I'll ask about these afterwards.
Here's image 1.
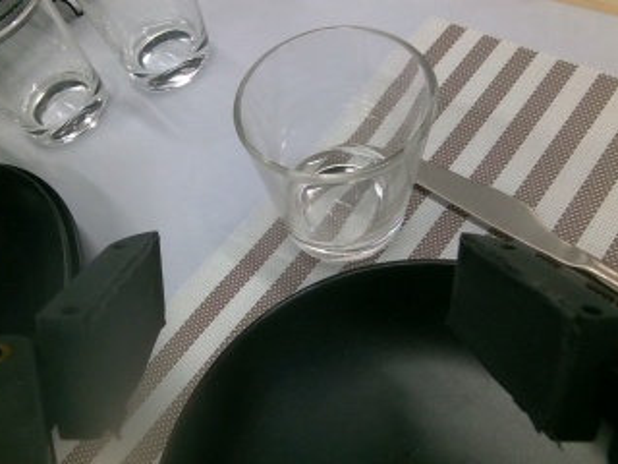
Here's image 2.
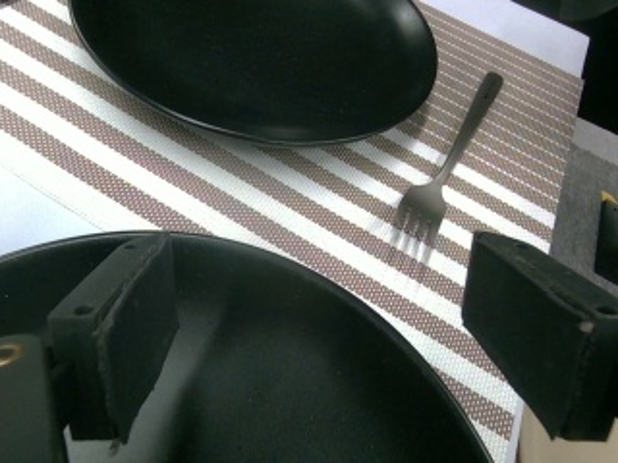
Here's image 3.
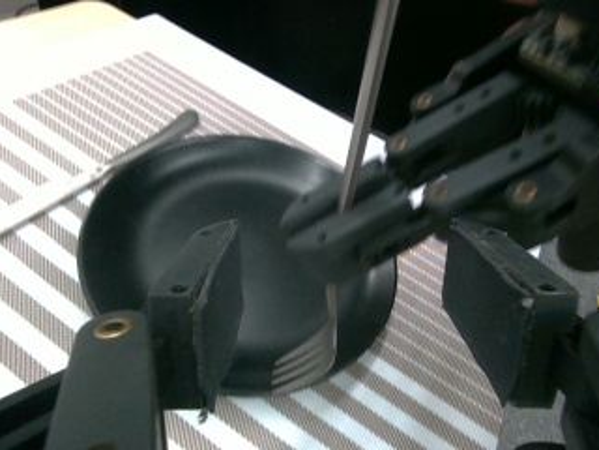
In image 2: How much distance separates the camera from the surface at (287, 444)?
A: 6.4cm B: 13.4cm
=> B
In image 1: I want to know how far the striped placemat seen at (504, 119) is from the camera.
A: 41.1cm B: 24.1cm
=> B
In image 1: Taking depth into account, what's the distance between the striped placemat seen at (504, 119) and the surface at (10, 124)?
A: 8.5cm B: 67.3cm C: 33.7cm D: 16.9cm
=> C
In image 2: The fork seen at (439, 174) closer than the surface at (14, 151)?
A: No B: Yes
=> A
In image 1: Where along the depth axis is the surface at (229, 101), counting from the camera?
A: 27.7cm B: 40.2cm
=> A
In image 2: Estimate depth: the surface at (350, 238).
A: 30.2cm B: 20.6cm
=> B
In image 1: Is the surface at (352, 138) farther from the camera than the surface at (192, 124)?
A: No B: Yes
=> A
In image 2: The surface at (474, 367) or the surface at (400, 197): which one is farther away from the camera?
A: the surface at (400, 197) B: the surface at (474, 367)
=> A
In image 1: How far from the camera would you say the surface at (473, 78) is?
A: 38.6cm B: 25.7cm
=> B
